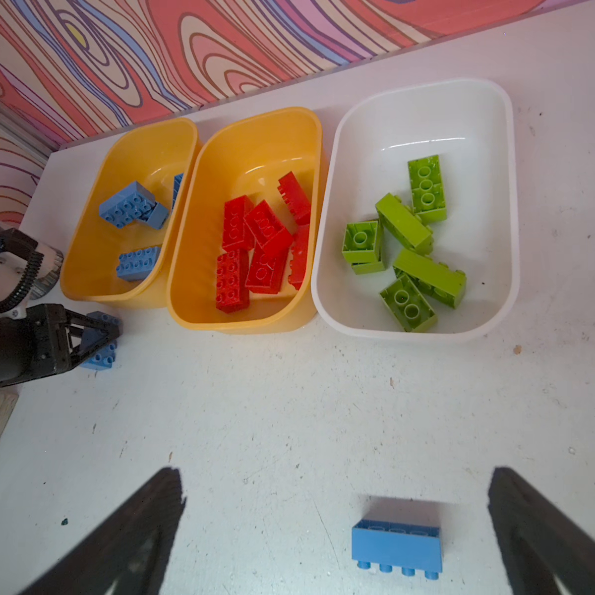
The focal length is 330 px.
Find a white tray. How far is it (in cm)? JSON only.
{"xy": [467, 122], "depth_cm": 35.0}
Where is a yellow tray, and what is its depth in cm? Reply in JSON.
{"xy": [81, 251], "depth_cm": 43.7}
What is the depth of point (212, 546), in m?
0.31
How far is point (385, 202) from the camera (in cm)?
33.6
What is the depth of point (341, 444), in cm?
30.3
